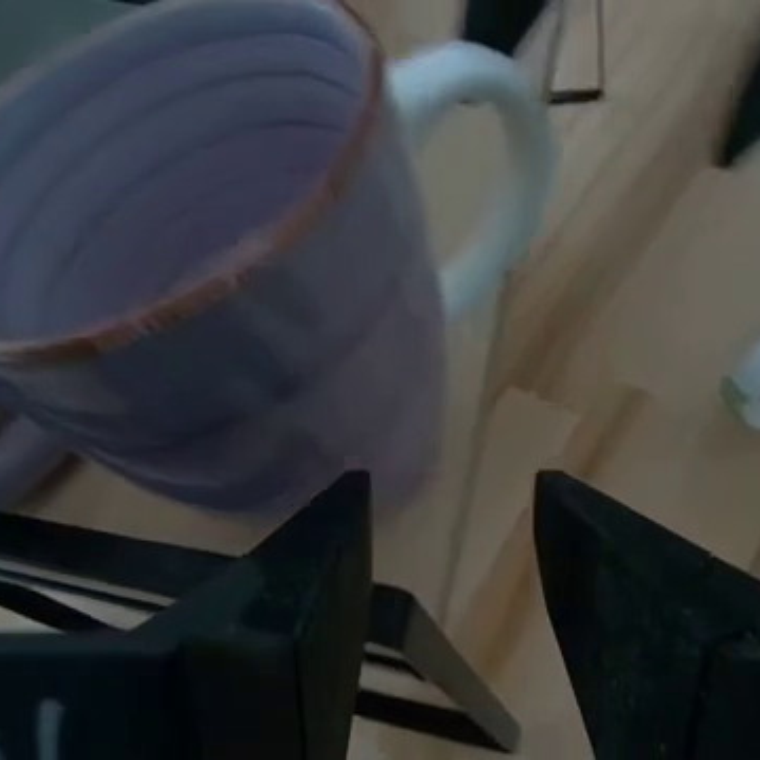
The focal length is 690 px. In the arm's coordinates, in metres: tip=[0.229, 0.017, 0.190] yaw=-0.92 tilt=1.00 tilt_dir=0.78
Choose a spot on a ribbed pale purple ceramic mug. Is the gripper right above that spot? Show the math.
Ribbed pale purple ceramic mug: at (163, 264)
Where the gripper would land: (530, 730)
Error right in the image: about -0.066 m
Error up in the image: about 0.069 m
Image right, in the arm's axes = (cos(yaw), sin(yaw)) = (cos(-0.92), sin(-0.92)) = (0.606, -0.796)
Image up, in the arm's axes = (-sin(yaw), cos(yaw)) = (0.796, 0.606)
Move = error right * image right + error up * image up = -0.066 * (0.606, -0.796) + 0.069 * (0.796, 0.606) = (0.015, 0.094) m
New position = tip + move = (0.229, 0.017) + (0.015, 0.094) = (0.244, 0.111) m
Length of the move = sqrt(0.015^2 + 0.094^2) = 0.095 m
Lined up (within 0.02 m)? 0.095 >= 0.02, so no
